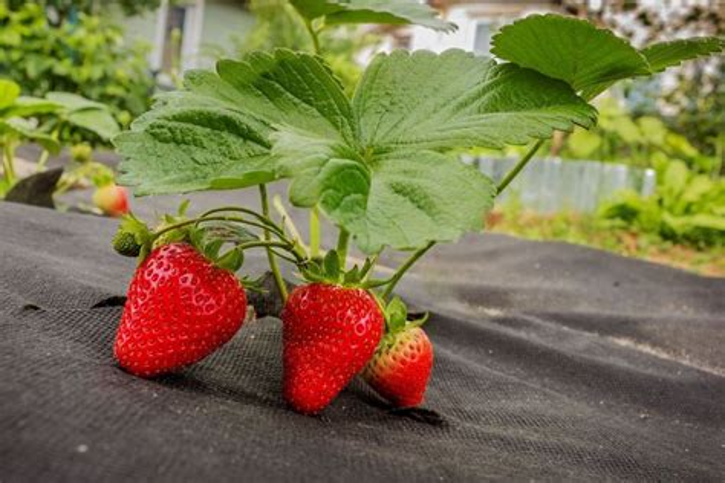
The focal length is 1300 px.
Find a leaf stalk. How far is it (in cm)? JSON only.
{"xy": [269, 249], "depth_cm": 43.9}
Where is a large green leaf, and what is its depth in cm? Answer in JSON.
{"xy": [351, 138], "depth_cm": 40.3}
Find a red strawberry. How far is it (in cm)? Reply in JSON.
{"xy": [178, 311], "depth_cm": 39.4}
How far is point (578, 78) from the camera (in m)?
0.419
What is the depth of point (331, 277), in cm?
41.2
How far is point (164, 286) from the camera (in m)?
0.395
